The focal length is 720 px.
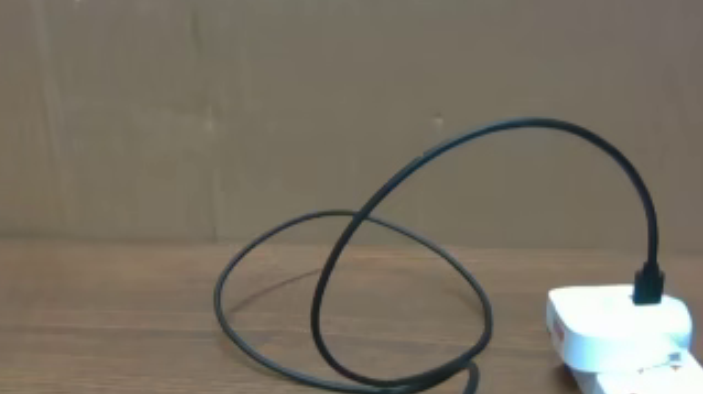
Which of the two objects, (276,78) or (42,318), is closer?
(42,318)

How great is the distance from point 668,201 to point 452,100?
0.194 m

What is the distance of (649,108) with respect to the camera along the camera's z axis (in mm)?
587

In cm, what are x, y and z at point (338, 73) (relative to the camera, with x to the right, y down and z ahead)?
(-1.3, -9.9, 59.4)

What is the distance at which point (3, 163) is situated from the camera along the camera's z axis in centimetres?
64.3

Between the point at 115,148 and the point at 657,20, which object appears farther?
the point at 115,148

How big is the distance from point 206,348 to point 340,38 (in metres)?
0.268

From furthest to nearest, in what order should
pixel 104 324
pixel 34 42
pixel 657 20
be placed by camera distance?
pixel 34 42
pixel 657 20
pixel 104 324

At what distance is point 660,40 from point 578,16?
0.063 metres

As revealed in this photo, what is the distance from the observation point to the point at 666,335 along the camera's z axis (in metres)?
0.401

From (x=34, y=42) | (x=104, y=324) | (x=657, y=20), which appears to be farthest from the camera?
(x=34, y=42)

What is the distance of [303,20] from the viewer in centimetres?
58.1

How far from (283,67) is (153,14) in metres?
0.115

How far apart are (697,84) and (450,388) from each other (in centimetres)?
31.7

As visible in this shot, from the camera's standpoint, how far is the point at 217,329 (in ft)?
1.634

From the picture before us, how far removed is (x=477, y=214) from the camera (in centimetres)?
62.6

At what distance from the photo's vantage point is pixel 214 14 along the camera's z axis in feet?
1.913

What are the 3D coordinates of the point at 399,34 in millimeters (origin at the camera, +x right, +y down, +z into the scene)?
(36, -126, 580)

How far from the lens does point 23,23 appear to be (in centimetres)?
59.6

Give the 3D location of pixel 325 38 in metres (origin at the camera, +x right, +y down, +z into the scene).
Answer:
(-0.023, -0.125, 0.585)

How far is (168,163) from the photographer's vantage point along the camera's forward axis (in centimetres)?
62.9

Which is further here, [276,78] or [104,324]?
[276,78]
